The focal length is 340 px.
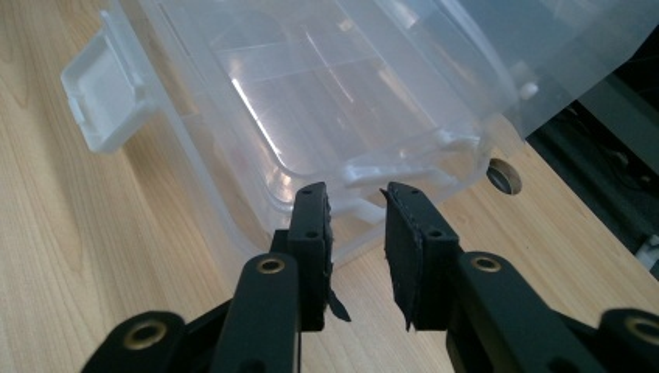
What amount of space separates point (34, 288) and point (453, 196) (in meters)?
0.34

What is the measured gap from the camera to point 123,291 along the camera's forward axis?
21.3cm

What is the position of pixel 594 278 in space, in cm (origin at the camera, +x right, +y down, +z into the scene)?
(27.3, 9.5, 34.5)

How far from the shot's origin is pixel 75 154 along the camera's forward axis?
0.25m

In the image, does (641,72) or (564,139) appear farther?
(564,139)

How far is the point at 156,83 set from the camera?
0.18 meters

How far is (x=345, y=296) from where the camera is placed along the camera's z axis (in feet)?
0.84

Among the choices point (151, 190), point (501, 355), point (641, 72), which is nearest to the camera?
point (501, 355)

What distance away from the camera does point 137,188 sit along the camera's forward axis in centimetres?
24.9

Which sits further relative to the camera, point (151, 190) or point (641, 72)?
point (641, 72)

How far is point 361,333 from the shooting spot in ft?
0.80

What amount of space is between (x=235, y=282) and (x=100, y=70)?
163mm

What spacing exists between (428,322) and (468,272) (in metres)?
0.02

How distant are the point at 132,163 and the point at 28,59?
130 millimetres

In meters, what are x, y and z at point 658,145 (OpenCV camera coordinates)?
(1.228, -0.154, 1.254)

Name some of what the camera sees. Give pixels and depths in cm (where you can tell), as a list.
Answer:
- latch [104,86]: 20.7 cm
- box [327,100]

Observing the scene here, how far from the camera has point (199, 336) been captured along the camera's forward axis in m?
0.06

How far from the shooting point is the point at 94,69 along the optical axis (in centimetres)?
21.6
